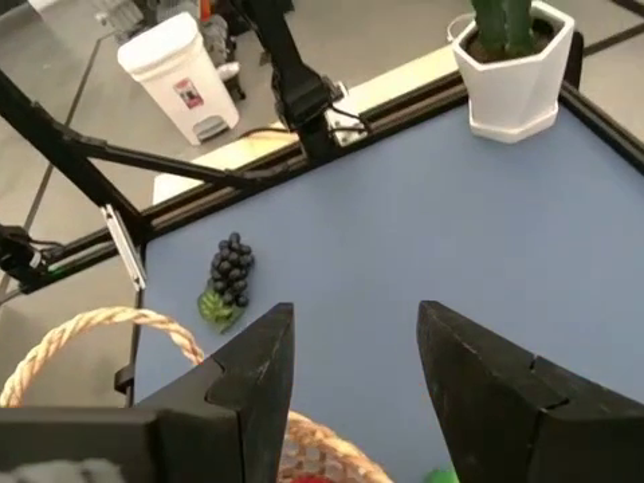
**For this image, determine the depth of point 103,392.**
Around 170cm

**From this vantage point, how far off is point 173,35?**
Around 223cm

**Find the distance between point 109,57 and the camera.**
Around 401cm

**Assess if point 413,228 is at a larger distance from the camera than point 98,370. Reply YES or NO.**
NO

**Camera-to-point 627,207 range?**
Around 52cm

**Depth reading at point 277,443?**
Around 8cm

